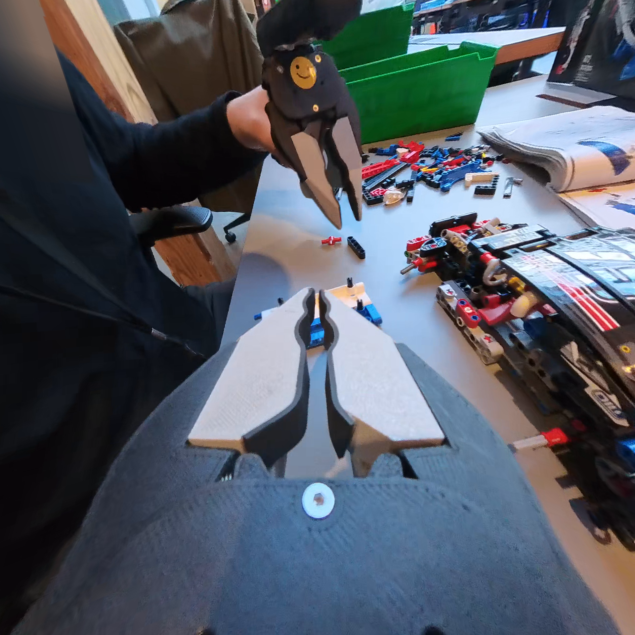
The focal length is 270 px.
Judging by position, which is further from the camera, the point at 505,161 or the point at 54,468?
the point at 505,161

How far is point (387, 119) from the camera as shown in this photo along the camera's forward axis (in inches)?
20.07

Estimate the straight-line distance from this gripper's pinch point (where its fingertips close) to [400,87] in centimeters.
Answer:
52.3

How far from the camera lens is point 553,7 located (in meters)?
2.221

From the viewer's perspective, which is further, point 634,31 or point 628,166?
point 634,31

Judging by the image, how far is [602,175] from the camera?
10.95 inches

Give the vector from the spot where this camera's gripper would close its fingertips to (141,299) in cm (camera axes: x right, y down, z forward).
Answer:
(-17.5, -0.4, 11.3)

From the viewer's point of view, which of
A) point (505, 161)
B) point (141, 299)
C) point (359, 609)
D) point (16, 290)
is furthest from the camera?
point (505, 161)

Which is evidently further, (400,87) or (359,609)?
(400,87)

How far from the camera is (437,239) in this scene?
24.5cm

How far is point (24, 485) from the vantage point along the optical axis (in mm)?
175

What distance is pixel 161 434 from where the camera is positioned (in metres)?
0.065

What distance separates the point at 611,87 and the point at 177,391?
0.811 meters

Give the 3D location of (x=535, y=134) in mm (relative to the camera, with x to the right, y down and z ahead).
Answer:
(326, -272, 397)

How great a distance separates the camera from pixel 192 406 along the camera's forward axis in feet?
0.237

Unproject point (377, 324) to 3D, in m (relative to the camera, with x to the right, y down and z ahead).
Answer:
(0.050, 0.006, 0.221)

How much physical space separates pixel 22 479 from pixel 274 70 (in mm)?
368

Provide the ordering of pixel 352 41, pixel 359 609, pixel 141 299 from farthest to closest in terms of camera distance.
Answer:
1. pixel 352 41
2. pixel 141 299
3. pixel 359 609

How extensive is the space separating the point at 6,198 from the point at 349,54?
0.756m

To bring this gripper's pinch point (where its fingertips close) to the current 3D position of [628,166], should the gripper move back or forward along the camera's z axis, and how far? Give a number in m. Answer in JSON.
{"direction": "forward", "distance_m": 0.118}

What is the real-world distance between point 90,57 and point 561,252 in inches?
38.99

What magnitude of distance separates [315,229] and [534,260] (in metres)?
0.257

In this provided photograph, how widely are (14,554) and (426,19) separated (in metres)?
4.727

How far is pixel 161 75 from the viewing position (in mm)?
927

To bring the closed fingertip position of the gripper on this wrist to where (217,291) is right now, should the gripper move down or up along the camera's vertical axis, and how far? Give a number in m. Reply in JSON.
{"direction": "up", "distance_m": 0.029}

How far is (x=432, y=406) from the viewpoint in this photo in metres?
0.073

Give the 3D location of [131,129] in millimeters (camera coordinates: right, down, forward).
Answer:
(-253, -255, 362)
